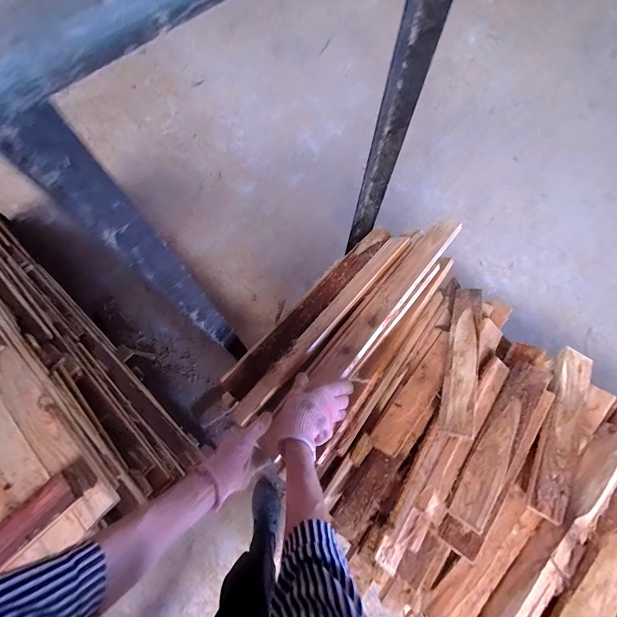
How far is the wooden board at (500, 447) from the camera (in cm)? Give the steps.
Edge pixels: (534, 366), (462, 524)
Real span ≈ 29.1 cm
Span in pixels = √((534 - 462)² + (524 - 366)²) = 174 px
Focal length ≈ 310 px
Distance from the camera = focal length · real span / span in pixels = 310 · 29.1 / 174 = 51.8 cm
